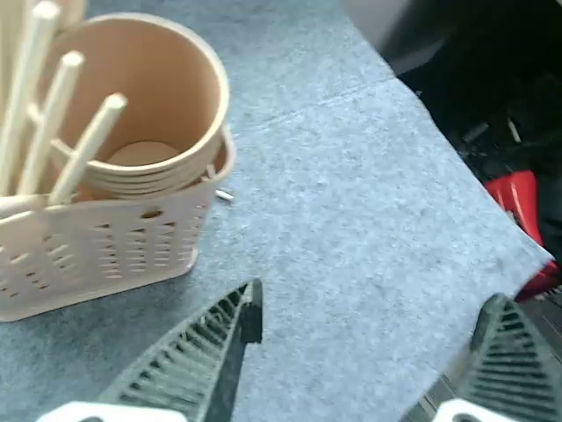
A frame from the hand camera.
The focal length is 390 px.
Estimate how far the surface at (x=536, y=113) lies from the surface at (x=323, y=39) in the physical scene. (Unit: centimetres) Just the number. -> 107.0
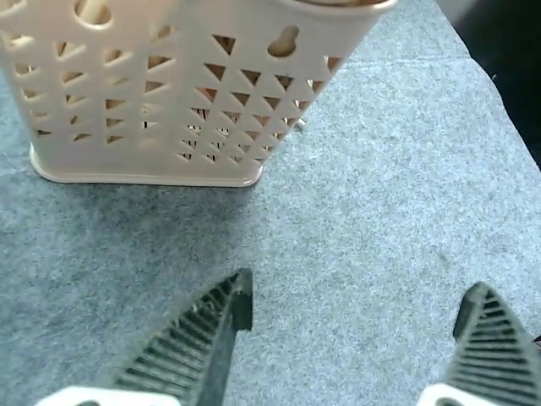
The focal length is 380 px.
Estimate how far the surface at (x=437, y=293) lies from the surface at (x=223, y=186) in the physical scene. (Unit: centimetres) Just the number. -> 18.7
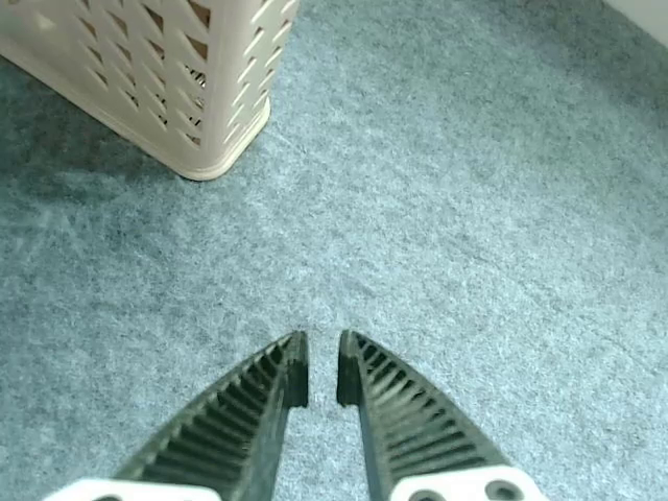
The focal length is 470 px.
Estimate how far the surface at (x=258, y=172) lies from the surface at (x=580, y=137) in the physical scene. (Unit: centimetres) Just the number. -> 23.5
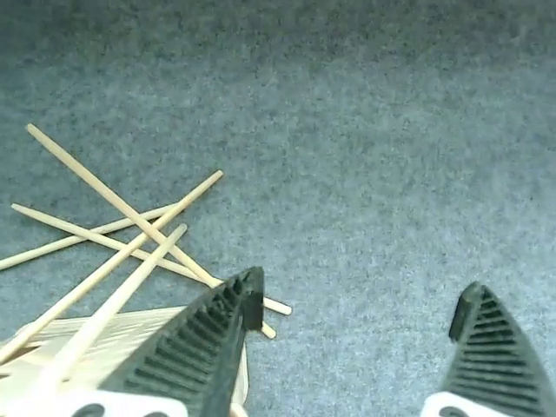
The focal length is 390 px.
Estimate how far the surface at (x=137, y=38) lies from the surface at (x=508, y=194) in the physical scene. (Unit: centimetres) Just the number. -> 30.2
